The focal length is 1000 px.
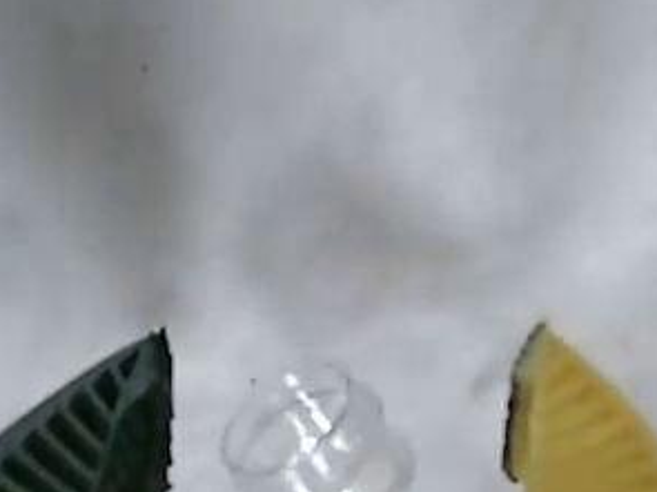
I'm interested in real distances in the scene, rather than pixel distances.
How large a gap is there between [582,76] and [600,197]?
0.017 meters

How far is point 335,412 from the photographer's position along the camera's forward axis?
14.8cm

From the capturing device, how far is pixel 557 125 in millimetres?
134

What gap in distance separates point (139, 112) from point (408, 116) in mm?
35

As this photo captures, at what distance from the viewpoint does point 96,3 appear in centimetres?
12.1

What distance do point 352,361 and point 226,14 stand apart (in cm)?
5.2

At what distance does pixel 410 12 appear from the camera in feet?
0.413

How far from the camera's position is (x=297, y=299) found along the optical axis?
5.50 inches

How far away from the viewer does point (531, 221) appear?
5.46 inches

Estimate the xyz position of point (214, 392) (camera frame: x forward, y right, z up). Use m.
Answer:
(0.144, -0.016, -0.021)

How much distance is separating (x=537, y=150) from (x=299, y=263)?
3.5 centimetres

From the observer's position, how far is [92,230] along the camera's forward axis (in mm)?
132

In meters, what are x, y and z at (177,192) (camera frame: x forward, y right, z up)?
(0.132, -0.020, 0.007)

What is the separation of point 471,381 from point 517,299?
0.56 inches

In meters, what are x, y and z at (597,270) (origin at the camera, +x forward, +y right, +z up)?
(0.143, 0.037, -0.003)

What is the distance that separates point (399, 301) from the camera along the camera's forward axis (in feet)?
0.464

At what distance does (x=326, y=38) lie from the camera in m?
0.126
